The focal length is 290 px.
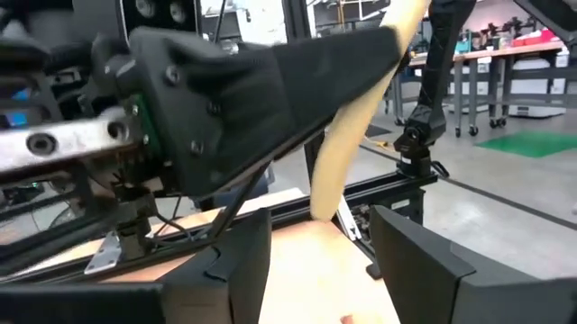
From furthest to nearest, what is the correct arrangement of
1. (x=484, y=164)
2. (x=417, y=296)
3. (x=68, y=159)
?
(x=484, y=164) → (x=68, y=159) → (x=417, y=296)

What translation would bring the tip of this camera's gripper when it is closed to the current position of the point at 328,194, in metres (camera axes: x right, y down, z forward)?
(0.005, -0.007, 0.005)

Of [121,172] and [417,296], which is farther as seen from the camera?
[121,172]

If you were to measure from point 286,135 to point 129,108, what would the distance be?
57 mm

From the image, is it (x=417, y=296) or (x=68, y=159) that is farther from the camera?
(x=68, y=159)

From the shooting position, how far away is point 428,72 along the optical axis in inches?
23.92

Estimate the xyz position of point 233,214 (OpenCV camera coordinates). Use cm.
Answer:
(-11.0, 9.4, 55.4)

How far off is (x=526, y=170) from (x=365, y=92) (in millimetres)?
3222

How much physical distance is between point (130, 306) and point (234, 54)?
85mm

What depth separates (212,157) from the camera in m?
0.108

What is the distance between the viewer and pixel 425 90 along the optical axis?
2.048 feet

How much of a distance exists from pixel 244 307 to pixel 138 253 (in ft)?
1.744

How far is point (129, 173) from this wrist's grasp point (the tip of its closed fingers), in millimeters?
73

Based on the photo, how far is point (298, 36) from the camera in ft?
1.625

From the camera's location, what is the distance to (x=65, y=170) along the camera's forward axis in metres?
0.097

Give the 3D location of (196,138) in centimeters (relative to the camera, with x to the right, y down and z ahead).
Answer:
(-3.4, -1.0, 10.5)

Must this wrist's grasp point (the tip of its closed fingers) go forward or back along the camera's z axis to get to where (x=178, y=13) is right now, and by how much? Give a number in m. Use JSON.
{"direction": "forward", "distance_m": 0.051}

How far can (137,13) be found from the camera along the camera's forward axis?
142 millimetres

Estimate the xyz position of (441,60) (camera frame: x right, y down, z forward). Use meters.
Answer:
(0.303, -0.211, 0.585)

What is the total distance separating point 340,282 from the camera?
40.7 centimetres

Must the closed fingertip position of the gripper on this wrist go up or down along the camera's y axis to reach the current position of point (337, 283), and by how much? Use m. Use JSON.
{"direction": "down", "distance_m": 0.146}

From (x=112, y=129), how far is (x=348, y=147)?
8.5 cm

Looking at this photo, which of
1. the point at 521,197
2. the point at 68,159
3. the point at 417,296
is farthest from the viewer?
the point at 521,197

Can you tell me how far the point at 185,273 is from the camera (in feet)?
0.201

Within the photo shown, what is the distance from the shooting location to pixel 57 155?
8.9 cm

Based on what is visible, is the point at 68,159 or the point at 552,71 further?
the point at 552,71

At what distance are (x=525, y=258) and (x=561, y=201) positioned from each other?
2.784 feet
